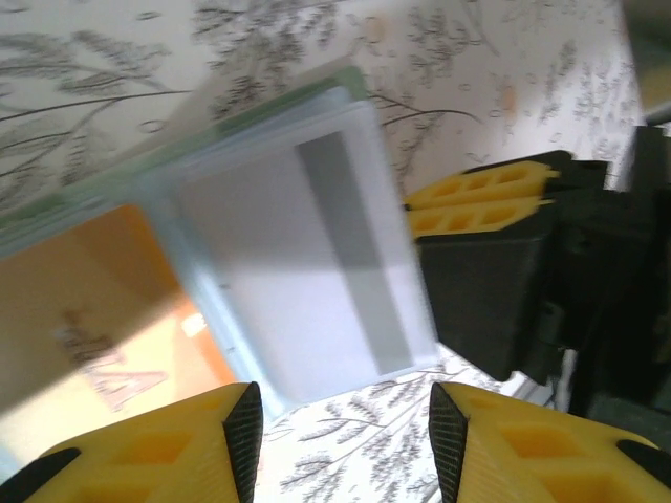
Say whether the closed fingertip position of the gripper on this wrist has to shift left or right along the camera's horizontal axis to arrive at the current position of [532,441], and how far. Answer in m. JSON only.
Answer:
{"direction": "right", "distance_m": 0.032}

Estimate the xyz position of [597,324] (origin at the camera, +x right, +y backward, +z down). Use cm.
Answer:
(7.0, -10.9, 2.0)

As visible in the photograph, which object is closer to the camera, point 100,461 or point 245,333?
point 100,461

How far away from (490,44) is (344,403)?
17.7 centimetres

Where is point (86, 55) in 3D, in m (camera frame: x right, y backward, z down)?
(-0.061, -0.098, -0.048)

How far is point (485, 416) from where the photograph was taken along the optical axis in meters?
0.07

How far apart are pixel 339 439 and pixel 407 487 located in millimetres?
72

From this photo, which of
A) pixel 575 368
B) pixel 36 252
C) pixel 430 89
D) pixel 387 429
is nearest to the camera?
pixel 36 252

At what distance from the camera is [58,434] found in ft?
0.34

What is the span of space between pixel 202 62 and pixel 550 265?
0.11 m

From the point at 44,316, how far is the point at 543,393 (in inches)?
12.67

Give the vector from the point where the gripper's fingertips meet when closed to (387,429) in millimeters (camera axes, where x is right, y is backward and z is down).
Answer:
(22, -106, 53)

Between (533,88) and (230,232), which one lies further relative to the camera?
(533,88)

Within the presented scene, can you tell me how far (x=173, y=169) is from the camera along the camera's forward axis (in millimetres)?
105

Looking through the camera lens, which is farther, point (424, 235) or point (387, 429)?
point (387, 429)

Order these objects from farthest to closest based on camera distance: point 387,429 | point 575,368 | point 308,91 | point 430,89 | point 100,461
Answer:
point 387,429
point 430,89
point 308,91
point 575,368
point 100,461

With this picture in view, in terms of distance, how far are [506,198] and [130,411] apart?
0.425 feet

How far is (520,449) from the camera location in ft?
0.24

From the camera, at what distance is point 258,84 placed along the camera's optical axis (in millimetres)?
126

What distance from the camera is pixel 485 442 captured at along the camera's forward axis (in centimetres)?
6.4

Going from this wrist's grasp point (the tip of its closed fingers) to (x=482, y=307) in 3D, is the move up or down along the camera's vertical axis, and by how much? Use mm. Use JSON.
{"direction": "up", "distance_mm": 18}

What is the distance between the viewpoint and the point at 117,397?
111mm

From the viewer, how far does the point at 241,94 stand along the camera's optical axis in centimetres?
12.3

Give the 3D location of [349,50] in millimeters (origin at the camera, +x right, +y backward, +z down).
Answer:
(4, -143, -71)

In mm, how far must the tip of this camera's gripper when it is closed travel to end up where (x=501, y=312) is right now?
55

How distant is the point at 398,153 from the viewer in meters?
0.17

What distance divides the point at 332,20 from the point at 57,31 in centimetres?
8.1
